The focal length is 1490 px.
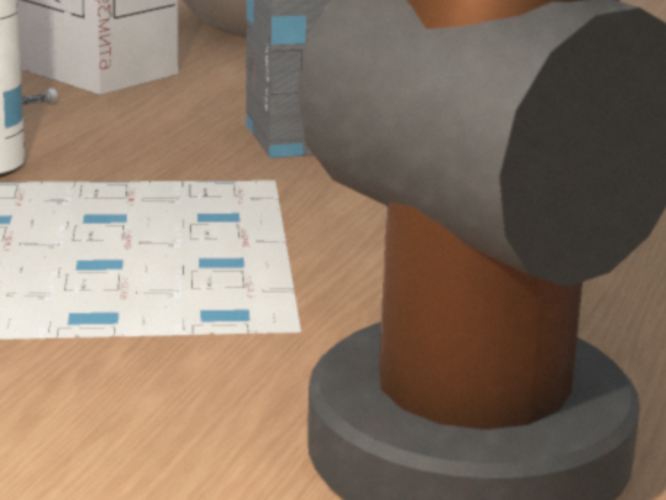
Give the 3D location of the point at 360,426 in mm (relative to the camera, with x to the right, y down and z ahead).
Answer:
(11, 70, 594)

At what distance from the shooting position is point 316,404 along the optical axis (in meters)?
0.615

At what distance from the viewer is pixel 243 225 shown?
0.868m

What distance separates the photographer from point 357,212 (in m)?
0.892

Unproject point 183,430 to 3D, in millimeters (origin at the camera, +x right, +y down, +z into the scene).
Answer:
(-65, 78, 656)

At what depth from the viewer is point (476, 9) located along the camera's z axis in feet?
1.745

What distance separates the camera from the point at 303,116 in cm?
59.7

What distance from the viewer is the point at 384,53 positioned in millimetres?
555

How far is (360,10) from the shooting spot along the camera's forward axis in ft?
1.882

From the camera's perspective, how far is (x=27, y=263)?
2.662 feet

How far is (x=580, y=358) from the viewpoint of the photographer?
0.651 meters

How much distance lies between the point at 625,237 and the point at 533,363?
6.2 cm

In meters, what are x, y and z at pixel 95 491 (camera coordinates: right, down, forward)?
(-0.095, 0.097, 0.611)
